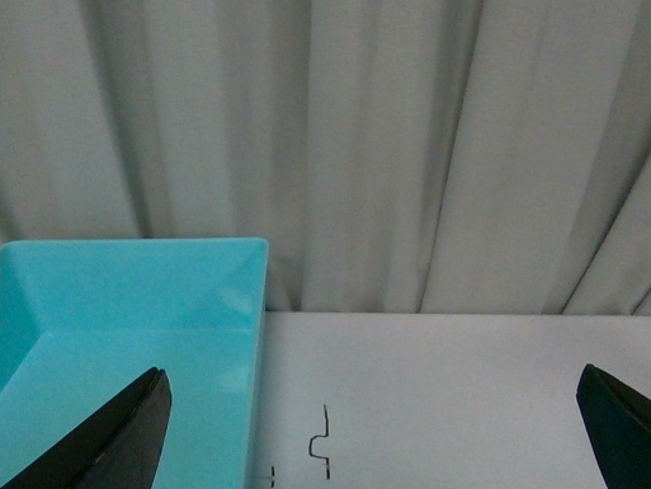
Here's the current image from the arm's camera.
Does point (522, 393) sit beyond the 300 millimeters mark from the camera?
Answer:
Yep
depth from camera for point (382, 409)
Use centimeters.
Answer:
43.4 centimeters
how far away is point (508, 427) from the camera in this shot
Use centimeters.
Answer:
42.1 centimeters
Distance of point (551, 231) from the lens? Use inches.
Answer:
19.1 inches
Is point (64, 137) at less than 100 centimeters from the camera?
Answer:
Yep
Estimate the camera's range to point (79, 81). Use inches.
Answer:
15.7 inches
